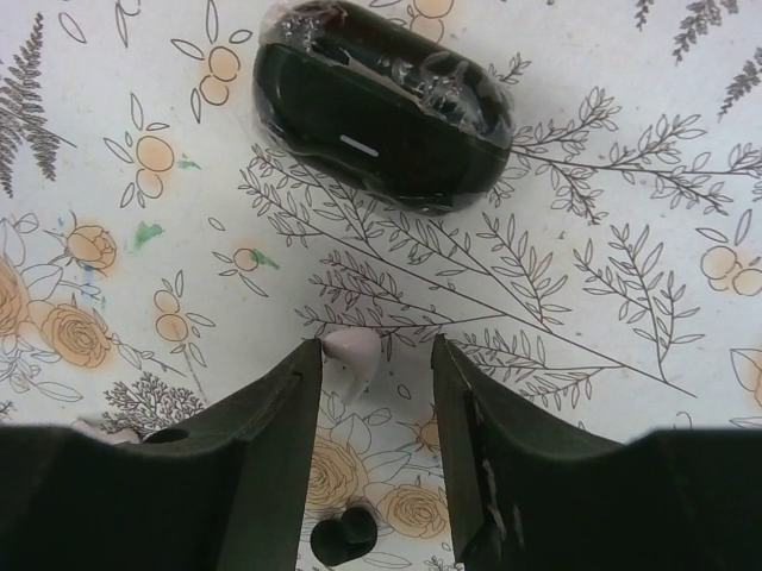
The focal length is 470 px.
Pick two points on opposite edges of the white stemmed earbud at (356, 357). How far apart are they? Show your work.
Actual size: about 2.2 cm
Opposite edges: (346, 328), (366, 386)
Size in the image = sqrt((366 - 346)^2 + (386 - 328)^2) = 61 px
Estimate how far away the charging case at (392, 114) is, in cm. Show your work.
Actual size: about 6.4 cm
Opposite edges: (259, 49), (503, 169)
Size in the image = sqrt((503 - 259)^2 + (169 - 49)^2) = 272 px
Distance from the camera = focal length * actual size / size in the image = 470 * 6.4 / 272 = 11.1 cm
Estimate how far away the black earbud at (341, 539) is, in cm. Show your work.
Actual size: about 2.7 cm
Opposite edges: (313, 552), (376, 523)
Size in the image = sqrt((376 - 313)^2 + (552 - 523)^2) = 69 px
Distance from the camera = focal length * actual size / size in the image = 470 * 2.7 / 69 = 18.4 cm
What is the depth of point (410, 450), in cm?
17.0
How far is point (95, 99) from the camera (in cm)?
14.3
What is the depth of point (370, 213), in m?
0.14
